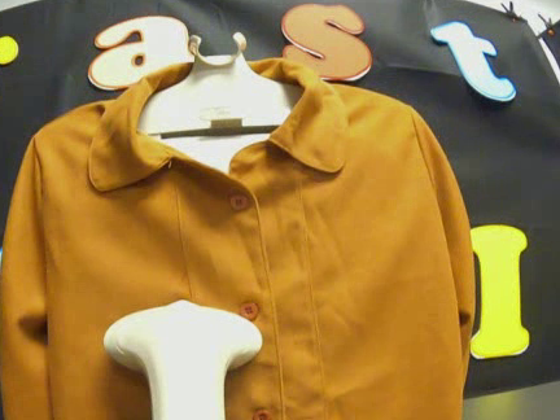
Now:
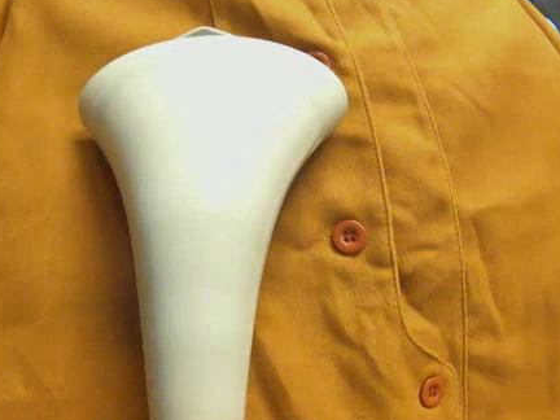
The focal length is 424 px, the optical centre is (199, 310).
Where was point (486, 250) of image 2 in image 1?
[343, 416]
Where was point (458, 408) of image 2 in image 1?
out of view
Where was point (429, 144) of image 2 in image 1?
[313, 359]
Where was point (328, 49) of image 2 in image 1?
[257, 300]
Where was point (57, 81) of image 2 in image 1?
[92, 316]
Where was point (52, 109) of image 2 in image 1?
[93, 341]
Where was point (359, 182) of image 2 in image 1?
[268, 389]
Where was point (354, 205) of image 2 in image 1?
[265, 402]
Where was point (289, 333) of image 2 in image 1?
out of view
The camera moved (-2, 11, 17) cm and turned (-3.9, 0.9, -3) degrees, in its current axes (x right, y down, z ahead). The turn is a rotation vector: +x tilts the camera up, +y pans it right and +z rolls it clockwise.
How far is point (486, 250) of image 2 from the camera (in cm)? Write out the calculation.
Match in image 1: (343, 416)
Lens distortion: too large to triangulate
Estimated depth ≈ 15.3 cm
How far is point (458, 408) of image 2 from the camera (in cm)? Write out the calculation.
Match in image 1: out of view, so can't triangulate
Estimated depth ≈ 15.4 cm
